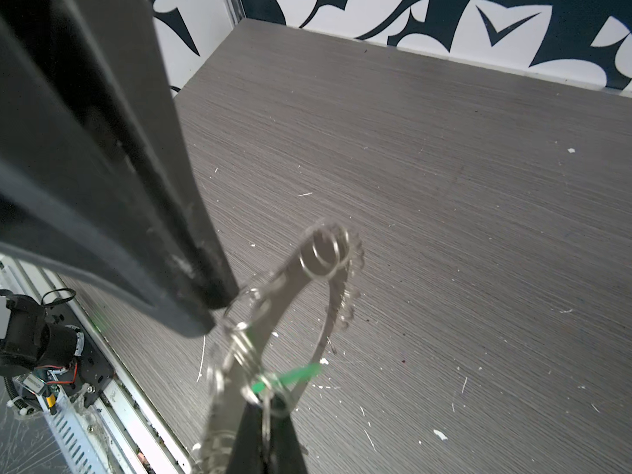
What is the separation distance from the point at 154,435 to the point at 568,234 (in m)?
0.578

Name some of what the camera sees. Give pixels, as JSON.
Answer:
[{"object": "flat grey metal keyring", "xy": [284, 274]}]

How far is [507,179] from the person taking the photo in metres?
0.451

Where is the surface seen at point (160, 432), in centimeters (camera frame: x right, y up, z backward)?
(-21.0, -24.8, -35.5)

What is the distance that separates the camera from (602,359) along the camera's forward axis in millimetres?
352

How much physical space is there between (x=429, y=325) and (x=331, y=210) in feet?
0.651

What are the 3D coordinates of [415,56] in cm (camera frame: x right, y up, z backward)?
(17.7, 31.2, -58.2)

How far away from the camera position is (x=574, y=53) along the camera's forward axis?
504 mm

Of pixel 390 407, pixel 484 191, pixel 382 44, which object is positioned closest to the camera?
pixel 390 407

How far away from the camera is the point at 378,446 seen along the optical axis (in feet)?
1.092

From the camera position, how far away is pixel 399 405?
34.8cm

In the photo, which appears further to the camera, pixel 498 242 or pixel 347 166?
pixel 347 166

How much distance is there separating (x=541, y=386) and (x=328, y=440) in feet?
0.759

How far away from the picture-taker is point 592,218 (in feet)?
1.361

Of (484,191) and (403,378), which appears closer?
(403,378)

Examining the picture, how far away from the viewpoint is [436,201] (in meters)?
0.449

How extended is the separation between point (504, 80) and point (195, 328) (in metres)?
0.611

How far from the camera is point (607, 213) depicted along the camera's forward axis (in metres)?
0.416
